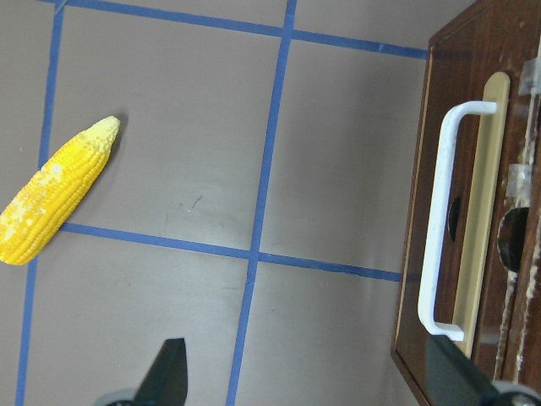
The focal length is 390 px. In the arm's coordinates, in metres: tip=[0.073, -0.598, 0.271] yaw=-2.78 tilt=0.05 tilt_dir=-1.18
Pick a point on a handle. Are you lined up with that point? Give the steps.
Handle: pixel (425, 310)
Where the gripper would land: (286, 241)
Offset right in the picture ≈ 0.094 m
Offset up in the picture ≈ -0.027 m
Picture right, in the arm's axes = (cos(yaw), sin(yaw)) = (cos(-2.78), sin(-2.78)) = (-0.935, -0.354)
Picture up, in the arm's axes = (-sin(yaw), cos(yaw)) = (0.354, -0.935)
Move = offset right × picture right + offset up × picture up = 0.094 × (-0.935, -0.354) + (-0.027) × (0.354, -0.935) = (-0.097, -0.008) m
Goal = tip + move = (0.073, -0.598) + (-0.097, -0.008) = (-0.024, -0.606) m
Distance to move = √((-0.097)² + (-0.008)²) = 0.097 m
Lined up (within 0.02 m)? 0.097 ≥ 0.02, so no
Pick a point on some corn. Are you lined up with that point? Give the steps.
Corn: pixel (49, 198)
Where the gripper would land: (286, 241)
Offset right in the picture ≈ -0.234 m
Offset up in the picture ≈ 0.053 m
Picture right, in the arm's axes = (cos(yaw), sin(yaw)) = (cos(-2.78), sin(-2.78)) = (-0.935, -0.354)
Picture up, in the arm's axes = (-sin(yaw), cos(yaw)) = (0.354, -0.935)
Move = offset right × picture right + offset up × picture up = -0.234 × (-0.935, -0.354) + 0.053 × (0.354, -0.935) = (0.238, 0.033) m
Goal = tip + move = (0.073, -0.598) + (0.238, 0.033) = (0.311, -0.565) m
Distance to move = √(0.238² + 0.033²) = 0.240 m
Lined up (within 0.02 m)? 0.240 ≥ 0.02, so no
